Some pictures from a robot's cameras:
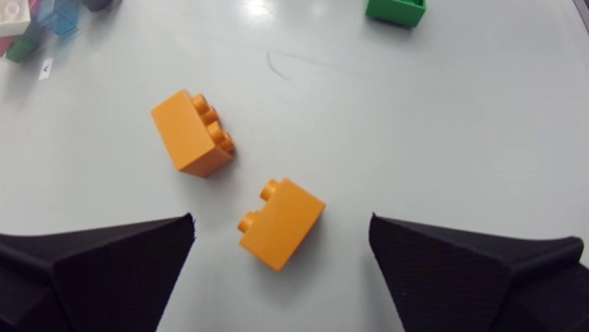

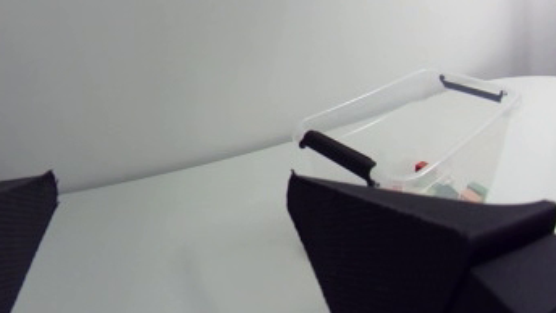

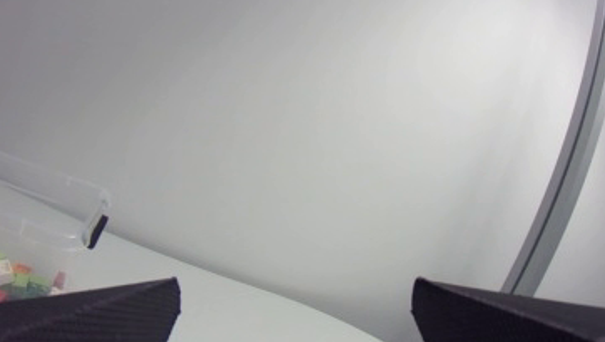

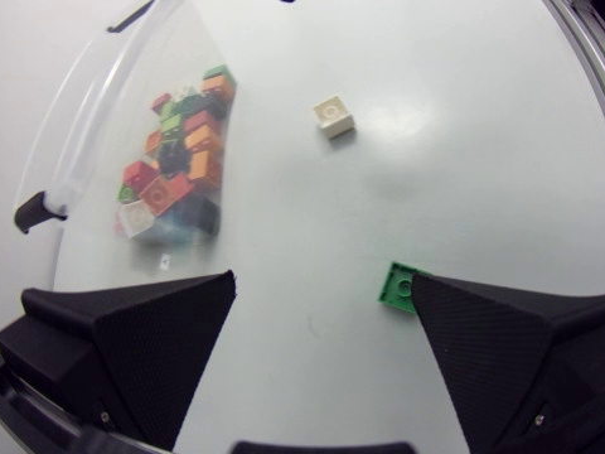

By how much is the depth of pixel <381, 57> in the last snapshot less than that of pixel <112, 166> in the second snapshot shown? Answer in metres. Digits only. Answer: 0.423
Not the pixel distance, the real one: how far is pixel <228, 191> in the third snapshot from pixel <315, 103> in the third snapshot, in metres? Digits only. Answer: 0.255
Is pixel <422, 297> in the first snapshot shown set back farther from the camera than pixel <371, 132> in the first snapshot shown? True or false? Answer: false
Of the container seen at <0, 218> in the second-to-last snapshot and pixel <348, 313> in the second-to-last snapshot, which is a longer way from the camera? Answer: pixel <348, 313> in the second-to-last snapshot
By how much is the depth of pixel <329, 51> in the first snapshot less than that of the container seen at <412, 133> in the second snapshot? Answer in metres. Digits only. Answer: 0.413
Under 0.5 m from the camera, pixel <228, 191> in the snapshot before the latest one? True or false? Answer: false
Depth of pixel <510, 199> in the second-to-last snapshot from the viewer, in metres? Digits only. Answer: 0.850
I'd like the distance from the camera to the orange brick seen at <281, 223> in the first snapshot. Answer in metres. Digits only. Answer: 0.099
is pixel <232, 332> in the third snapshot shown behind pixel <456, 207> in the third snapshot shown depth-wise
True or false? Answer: false
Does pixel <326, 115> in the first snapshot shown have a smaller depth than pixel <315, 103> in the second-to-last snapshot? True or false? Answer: true
